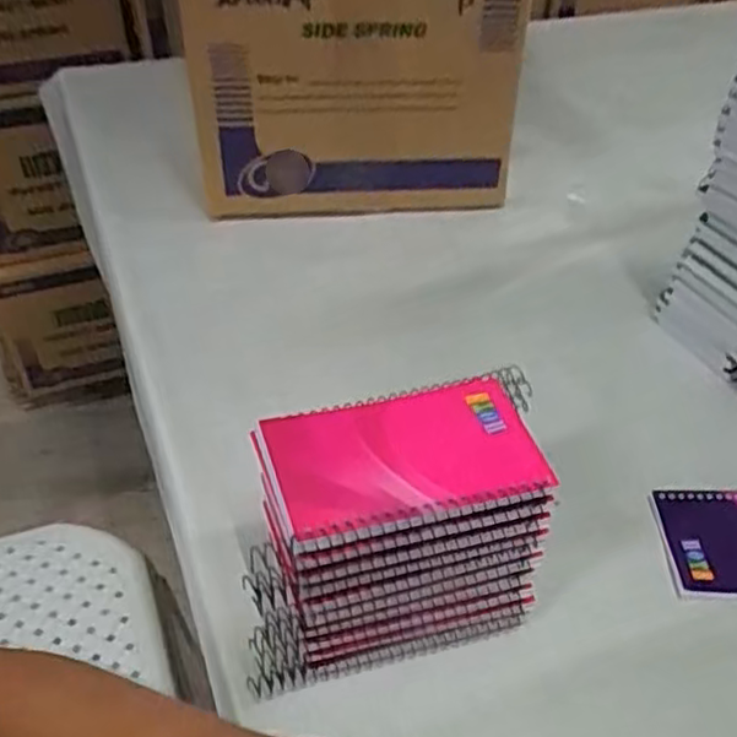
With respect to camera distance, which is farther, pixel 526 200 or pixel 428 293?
pixel 526 200

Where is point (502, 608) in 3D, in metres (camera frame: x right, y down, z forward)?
(0.074, 0.133, 0.447)

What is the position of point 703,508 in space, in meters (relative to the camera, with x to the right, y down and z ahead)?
(0.220, 0.092, 0.532)

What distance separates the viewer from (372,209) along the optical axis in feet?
2.662

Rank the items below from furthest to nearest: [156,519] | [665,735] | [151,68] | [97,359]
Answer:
[97,359] > [156,519] > [151,68] > [665,735]

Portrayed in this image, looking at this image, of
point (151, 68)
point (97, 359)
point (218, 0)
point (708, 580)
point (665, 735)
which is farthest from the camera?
point (97, 359)

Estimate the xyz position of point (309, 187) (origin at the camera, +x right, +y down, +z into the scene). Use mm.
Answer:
(-53, -162, 785)

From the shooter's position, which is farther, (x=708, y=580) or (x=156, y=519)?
(x=156, y=519)

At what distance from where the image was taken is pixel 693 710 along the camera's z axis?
42.2 cm

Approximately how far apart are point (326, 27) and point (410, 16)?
7.1 centimetres

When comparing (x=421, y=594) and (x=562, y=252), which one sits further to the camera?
(x=562, y=252)

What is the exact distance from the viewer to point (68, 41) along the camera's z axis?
58.36 inches

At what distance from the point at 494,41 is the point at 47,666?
0.639 metres

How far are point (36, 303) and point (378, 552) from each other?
4.915ft

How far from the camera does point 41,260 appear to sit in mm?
1640

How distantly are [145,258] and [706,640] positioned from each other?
0.544 metres

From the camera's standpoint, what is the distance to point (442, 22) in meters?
0.756

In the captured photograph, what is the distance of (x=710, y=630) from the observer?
0.461m

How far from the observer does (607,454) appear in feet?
1.957

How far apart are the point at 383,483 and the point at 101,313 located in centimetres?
142.0

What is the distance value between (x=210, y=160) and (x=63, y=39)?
85.2 cm

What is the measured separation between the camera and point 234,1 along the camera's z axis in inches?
27.94

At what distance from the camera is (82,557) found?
0.814 meters
